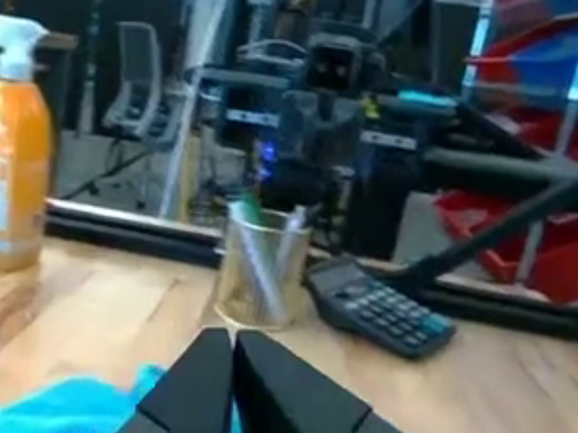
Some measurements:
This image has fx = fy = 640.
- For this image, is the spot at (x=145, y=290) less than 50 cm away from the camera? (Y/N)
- N
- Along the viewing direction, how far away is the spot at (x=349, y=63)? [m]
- Maybe 0.600 m.
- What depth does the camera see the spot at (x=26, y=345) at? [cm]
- 50.8 cm, roughly.
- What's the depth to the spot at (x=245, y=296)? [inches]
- Its depth is about 27.1 in.
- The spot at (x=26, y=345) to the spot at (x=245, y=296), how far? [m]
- Estimated: 0.252 m.
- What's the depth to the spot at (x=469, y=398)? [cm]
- Its depth is about 62.0 cm.
